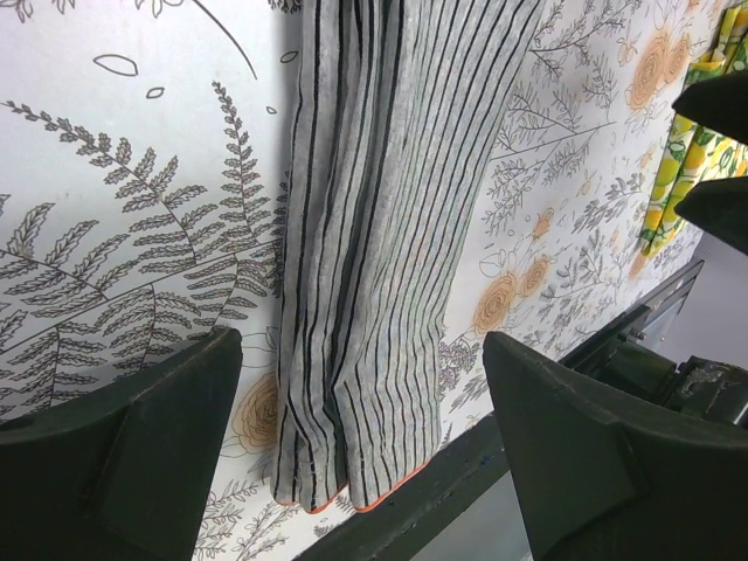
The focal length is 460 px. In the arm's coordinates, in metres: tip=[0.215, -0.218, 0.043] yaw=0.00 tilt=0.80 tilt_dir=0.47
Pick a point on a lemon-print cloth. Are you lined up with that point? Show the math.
Lemon-print cloth: at (699, 154)
Spot straight below the gripper: (336, 323)
Gap right in the image ≈ 0.356 m
Gap up in the image ≈ -0.004 m
Image right, in the arm's axes = (cos(yaw), sin(yaw)) = (cos(0.00), sin(0.00)) = (1.000, 0.000)
Image up, in the arm's axes = (-sin(yaw), cos(yaw)) = (0.000, 1.000)
Move = gap right * image right + gap up * image up = 0.356 * (1.000, 0.000) + (-0.004) * (0.000, 1.000) = (0.356, -0.004) m
Goal = tip + move = (0.215, -0.218) + (0.356, -0.004) = (0.571, -0.222) m
Distance to move = sqrt(0.356^2 + (-0.004)^2) = 0.356 m
Lined up (within 0.02 m)? 0.356 >= 0.02, so no
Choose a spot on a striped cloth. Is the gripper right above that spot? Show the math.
Striped cloth: at (406, 81)
Spot straight below the gripper: (336, 323)
Gap right in the image ≈ 0.020 m
Gap up in the image ≈ 0.076 m
Image right, in the arm's axes = (cos(yaw), sin(yaw)) = (cos(0.00), sin(0.00)) = (1.000, 0.000)
Image up, in the arm's axes = (-sin(yaw), cos(yaw)) = (0.000, 1.000)
Move = gap right * image right + gap up * image up = 0.020 * (1.000, 0.000) + 0.076 * (0.000, 1.000) = (0.020, 0.076) m
Goal = tip + move = (0.215, -0.218) + (0.020, 0.076) = (0.235, -0.142) m
Distance to move = sqrt(0.020^2 + 0.076^2) = 0.079 m
Lined up (within 0.02 m)? 0.079 >= 0.02, so no
